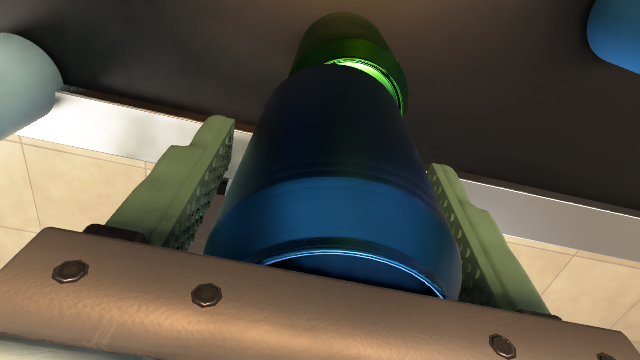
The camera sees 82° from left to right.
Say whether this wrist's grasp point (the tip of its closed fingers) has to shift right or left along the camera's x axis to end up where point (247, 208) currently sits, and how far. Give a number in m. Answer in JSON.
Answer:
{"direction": "left", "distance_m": 0.020}

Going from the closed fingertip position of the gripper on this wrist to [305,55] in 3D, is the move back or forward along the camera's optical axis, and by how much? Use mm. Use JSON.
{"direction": "forward", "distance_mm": 26}

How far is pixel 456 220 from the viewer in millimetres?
120

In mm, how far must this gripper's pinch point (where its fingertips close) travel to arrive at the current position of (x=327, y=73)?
35

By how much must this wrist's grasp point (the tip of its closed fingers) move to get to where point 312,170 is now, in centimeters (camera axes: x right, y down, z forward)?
(-0.6, 0.6, -7.3)

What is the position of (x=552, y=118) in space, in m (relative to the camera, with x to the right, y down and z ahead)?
(0.192, -0.051, 0.303)

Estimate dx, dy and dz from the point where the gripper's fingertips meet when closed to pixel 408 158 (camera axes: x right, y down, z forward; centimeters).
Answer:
(1.9, 0.2, -5.5)

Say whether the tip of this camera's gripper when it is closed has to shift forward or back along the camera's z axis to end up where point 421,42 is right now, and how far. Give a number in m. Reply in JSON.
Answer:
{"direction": "forward", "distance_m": 0.122}

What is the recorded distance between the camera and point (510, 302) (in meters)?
0.091

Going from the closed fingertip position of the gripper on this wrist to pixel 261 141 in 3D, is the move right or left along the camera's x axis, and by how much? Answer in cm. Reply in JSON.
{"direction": "left", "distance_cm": 2.1}

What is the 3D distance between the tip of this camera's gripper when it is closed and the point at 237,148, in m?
0.174

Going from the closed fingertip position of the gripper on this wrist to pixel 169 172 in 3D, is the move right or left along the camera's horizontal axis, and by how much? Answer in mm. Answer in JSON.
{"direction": "left", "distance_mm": 47}

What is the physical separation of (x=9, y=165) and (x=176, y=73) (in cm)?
154.8

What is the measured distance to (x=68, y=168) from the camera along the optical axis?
140.4cm

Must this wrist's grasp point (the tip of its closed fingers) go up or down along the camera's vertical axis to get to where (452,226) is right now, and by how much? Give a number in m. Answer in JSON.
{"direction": "down", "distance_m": 0.023}

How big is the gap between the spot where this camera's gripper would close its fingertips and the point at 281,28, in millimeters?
162

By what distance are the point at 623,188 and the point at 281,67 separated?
1.075ft

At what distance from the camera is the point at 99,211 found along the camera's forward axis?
1.510m

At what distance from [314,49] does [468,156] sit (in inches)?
7.99

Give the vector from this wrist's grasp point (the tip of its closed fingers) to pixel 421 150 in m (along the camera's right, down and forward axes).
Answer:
(0.085, -0.018, 0.169)
